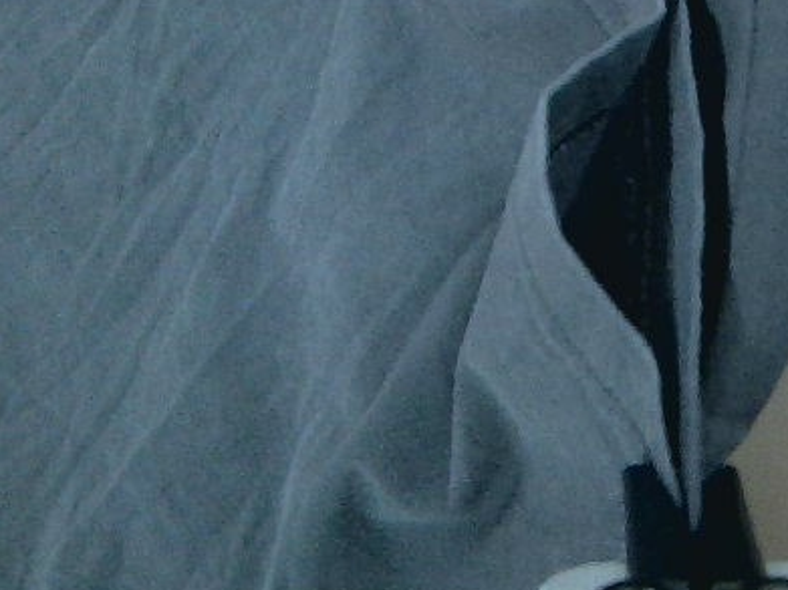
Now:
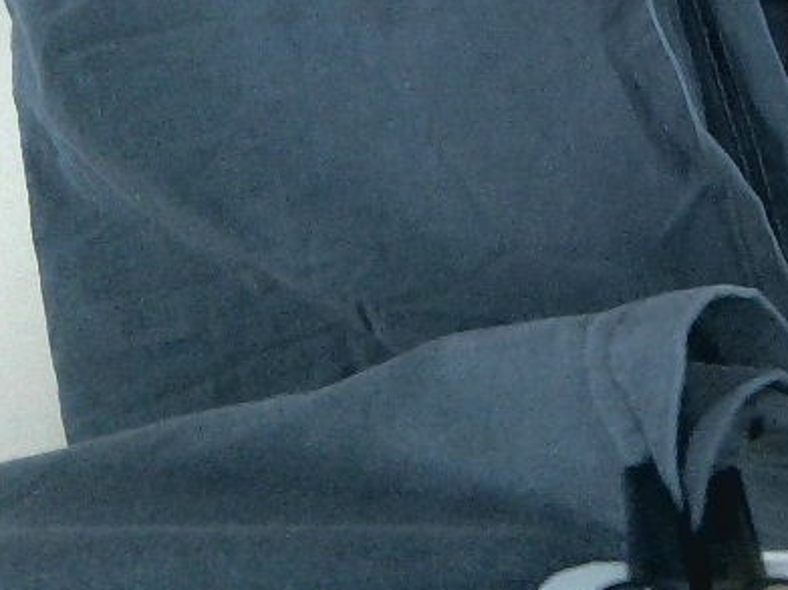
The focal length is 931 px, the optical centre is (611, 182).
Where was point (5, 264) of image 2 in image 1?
out of view
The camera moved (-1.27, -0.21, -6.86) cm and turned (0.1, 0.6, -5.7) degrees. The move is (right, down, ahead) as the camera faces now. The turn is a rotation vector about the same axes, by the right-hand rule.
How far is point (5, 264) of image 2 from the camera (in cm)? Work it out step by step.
In image 1: out of view, so can't triangulate
Estimated depth ≈ 44.9 cm
